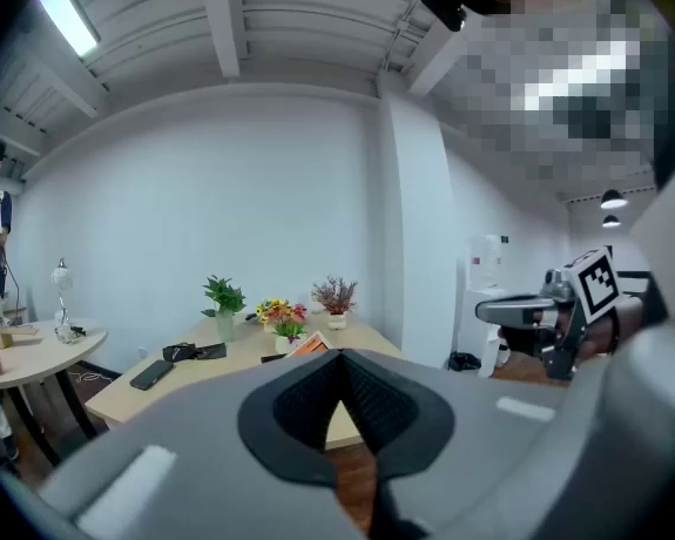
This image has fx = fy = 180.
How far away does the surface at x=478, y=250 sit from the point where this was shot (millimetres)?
About 1267 mm.

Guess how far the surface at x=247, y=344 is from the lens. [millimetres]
Roughly 719 mm from the viewpoint.

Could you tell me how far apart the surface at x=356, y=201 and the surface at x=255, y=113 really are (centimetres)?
approx 115.8 cm

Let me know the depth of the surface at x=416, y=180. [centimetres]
It's 120.1 cm away.

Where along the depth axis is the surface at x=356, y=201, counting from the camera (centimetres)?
Around 136.6 cm.

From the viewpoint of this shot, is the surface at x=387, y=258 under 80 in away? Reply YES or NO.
YES

